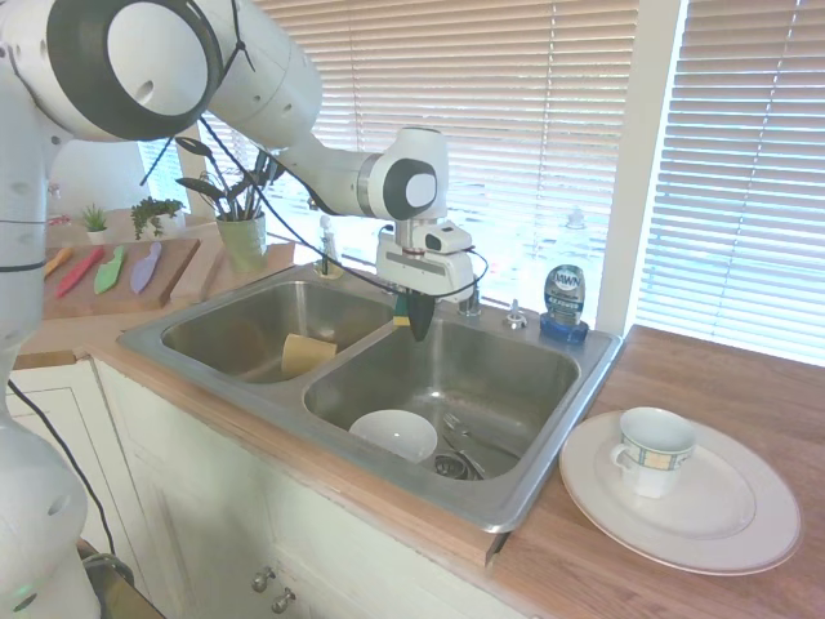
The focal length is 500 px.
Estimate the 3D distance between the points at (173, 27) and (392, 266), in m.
0.558
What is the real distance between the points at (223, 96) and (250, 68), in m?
0.035
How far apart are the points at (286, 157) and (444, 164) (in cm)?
23.6
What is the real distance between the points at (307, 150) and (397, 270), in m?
0.262
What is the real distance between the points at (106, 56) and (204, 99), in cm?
6.8
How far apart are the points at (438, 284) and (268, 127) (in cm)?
37.2
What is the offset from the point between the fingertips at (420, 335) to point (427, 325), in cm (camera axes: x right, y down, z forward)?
1.1, -1.9, -1.4
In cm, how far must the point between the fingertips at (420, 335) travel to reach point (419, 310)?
5.6
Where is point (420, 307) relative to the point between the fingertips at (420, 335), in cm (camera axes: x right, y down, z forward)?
-0.1, -5.0, -3.7
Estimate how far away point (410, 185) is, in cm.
68.2
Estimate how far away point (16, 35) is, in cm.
34.2
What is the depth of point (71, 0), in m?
0.313
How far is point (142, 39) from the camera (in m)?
0.321
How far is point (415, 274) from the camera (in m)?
0.828
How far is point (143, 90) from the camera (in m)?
0.331
